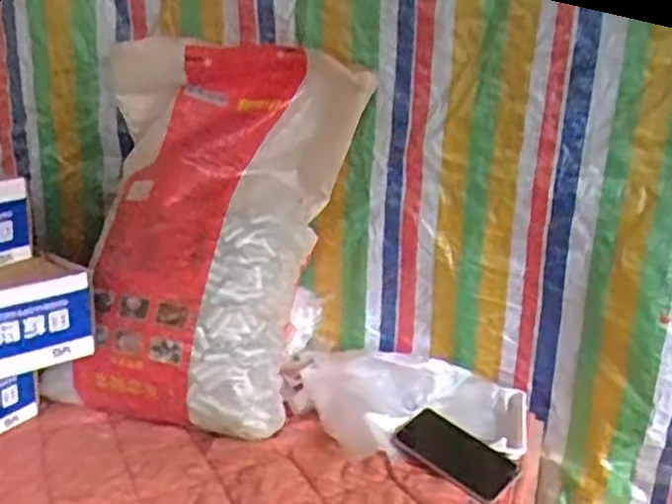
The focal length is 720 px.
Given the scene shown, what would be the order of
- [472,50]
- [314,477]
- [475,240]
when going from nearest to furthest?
[472,50] → [314,477] → [475,240]

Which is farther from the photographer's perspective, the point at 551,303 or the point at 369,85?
the point at 551,303

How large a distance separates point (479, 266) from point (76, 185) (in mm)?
590

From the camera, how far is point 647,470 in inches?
38.77

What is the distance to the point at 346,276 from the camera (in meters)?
1.025

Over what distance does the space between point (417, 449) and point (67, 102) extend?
66.5 cm

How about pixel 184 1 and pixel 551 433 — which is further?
pixel 551 433

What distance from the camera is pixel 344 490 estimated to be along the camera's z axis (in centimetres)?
83.4

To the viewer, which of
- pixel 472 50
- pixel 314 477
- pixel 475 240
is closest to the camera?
pixel 472 50

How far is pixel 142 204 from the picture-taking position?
856mm

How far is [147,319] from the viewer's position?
2.829 ft

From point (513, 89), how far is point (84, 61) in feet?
1.868

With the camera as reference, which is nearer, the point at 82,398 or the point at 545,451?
the point at 82,398

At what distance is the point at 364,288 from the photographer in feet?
3.377

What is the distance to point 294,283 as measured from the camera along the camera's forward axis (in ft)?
3.090

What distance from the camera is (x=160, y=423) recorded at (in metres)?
0.905

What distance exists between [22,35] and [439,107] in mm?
585

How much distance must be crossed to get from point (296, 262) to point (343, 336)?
0.600 ft

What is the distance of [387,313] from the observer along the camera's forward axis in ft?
3.392

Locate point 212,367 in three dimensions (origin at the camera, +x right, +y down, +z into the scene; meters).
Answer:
(-0.148, 0.138, 0.865)

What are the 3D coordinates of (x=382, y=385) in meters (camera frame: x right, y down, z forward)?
(0.063, 0.181, 0.972)

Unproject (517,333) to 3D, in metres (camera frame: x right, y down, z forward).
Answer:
(0.254, 0.114, 1.011)

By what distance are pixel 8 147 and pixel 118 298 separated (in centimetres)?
36.8
